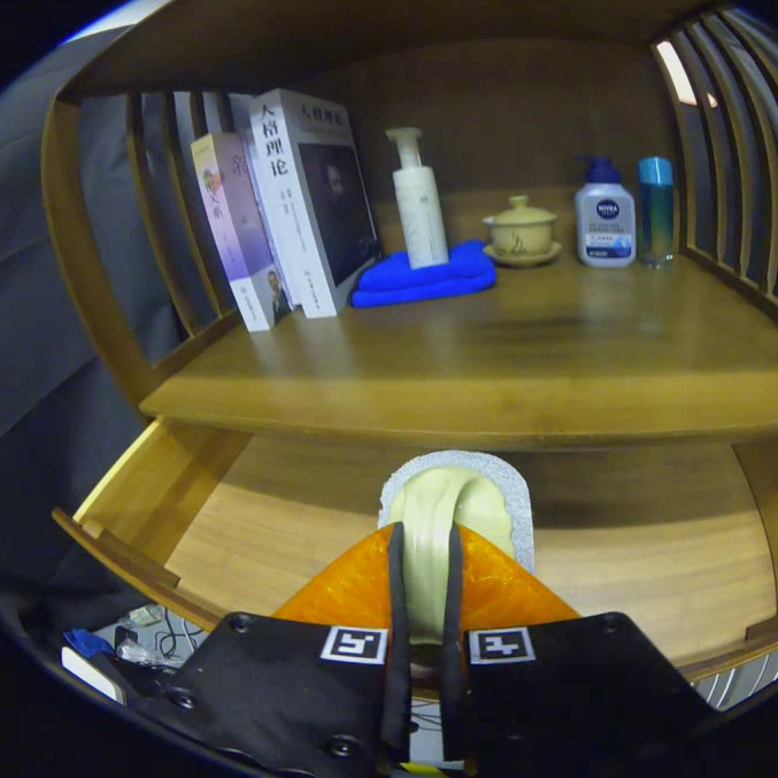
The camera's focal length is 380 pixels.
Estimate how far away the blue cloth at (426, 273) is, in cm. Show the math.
True size ≈ 12.7 cm
Edges: (357, 285), (492, 263)
Size in pixels = √((492 - 357)² + (285 - 263)²) = 137 px
Distance from the camera = focal length · true size / size in pixels = 380 · 12.7 / 137 = 35.2 cm
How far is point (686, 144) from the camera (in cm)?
27.3
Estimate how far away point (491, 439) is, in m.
0.176
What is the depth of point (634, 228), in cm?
32.4
